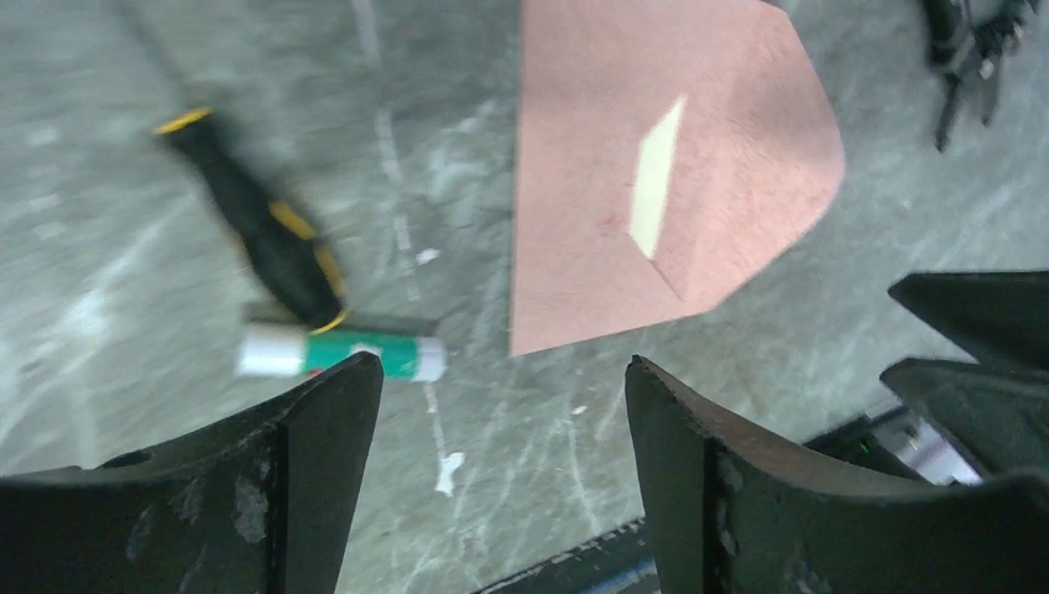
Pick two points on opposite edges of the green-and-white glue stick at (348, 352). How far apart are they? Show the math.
Real size ≈ 8.1 cm
Endpoints: (239, 349), (445, 356)
Size in pixels = sqrt((445 - 239)^2 + (356 - 349)^2) = 206 px
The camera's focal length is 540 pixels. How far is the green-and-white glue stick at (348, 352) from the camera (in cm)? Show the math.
Depth = focal length * real size / size in pixels = 540 * 8.1 / 206 = 21.2 cm
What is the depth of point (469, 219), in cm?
23.0
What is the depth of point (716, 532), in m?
0.081
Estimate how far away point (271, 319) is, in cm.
21.2
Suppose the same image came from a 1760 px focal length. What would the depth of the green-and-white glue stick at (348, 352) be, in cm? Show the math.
Depth = focal length * real size / size in pixels = 1760 * 8.1 / 206 = 69.2 cm
